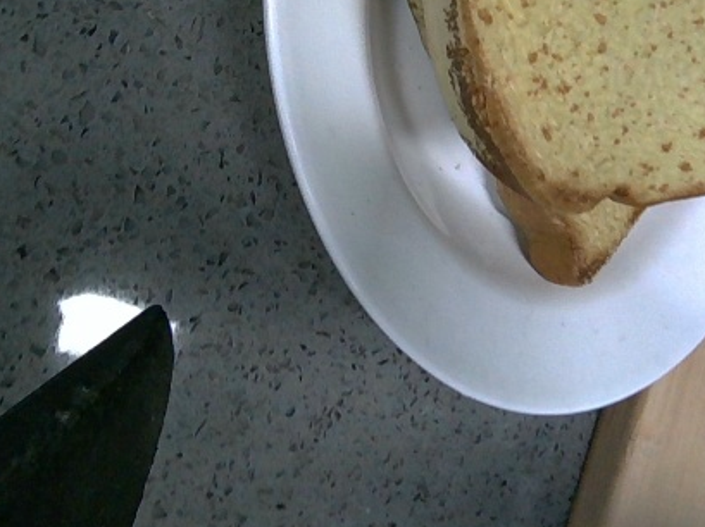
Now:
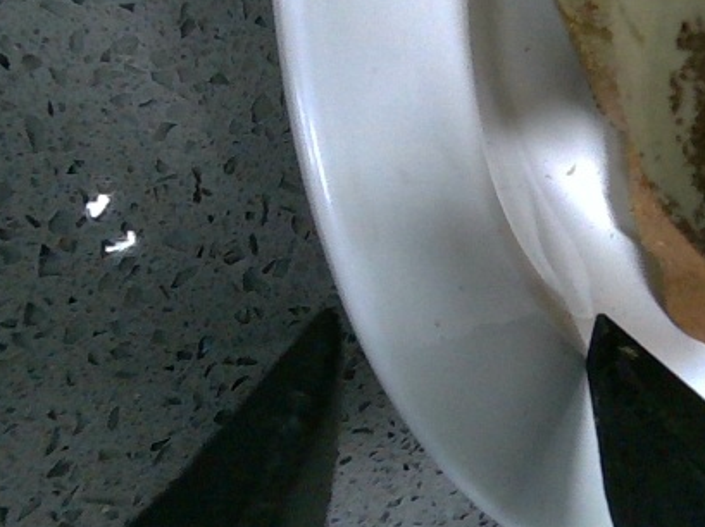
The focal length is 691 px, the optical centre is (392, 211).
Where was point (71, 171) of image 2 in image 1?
[154, 144]
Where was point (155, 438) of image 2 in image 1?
[192, 314]
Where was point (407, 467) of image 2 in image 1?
[355, 367]
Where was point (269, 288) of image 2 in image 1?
[262, 226]
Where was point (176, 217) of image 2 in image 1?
[209, 176]
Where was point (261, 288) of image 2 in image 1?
[257, 225]
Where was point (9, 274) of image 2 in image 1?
[118, 199]
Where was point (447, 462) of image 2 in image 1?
[360, 295]
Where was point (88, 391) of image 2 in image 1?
[156, 276]
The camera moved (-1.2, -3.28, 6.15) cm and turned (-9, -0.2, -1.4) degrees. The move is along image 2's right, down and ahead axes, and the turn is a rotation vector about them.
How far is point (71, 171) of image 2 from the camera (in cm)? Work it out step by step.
Same point in image 1: (154, 144)
Lens distortion: small
Without the rotation = (154, 144) rotated by (9, 0.2, 1.4) degrees = (153, 26)
Parallax in y = 26 − 171 = -145 px
Pixels from centre = 26 − 211 = -185 px
Depth = (focal length × move down − pixels from centre × move ahead) / parallax = (691 × (-3.28) − (-185) × 6.15) / (-145) = (-2266.48 − (-1137.75)) / (-145) = -1128.73 / (-145) = 7.8 cm
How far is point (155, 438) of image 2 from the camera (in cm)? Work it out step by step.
Same point in image 1: (192, 314)
Lens distortion: small
Without the rotation = (192, 314) rotated by (9, 0.2, 1.4) degrees = (196, 200)
Parallax in y = 200 − 438 = -238 px
Pixels from centre = 200 − 211 = -11 px
Depth = (focal length × move down − pixels from centre × move ahead) / parallax = (691 × (-3.28) − (-11) × 6.15) / (-238) = (-2266.48 − (-67.65)) / (-238) = -2198.83 / (-238) = 9.2 cm
